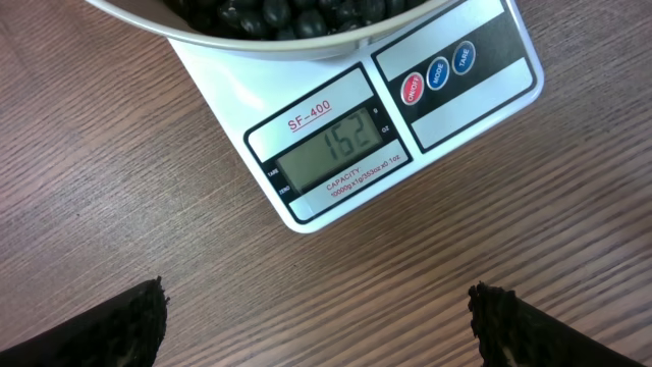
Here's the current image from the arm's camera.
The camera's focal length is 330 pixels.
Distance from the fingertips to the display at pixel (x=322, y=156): 8.5 centimeters.
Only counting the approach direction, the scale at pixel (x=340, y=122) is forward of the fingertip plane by 8.8 centimeters.
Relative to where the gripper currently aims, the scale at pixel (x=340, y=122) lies 0.7 centimeters right and 2.8 centimeters up.
